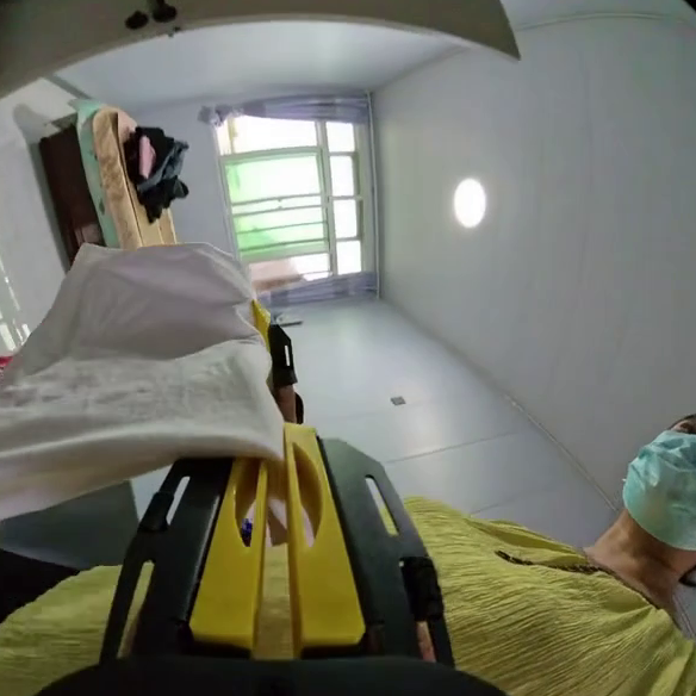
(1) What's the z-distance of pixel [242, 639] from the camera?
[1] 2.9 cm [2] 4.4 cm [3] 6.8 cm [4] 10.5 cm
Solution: 2
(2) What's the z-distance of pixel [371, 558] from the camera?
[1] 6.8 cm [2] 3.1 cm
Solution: 1
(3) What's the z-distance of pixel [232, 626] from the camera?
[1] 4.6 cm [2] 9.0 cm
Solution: 1
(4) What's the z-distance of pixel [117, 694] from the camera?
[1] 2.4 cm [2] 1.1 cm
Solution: 1
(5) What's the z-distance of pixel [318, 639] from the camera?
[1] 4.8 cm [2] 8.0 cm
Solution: 1
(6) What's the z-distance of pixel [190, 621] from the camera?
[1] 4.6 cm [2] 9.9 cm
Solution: 1
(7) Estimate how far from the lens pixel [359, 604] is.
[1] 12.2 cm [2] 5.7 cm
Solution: 2
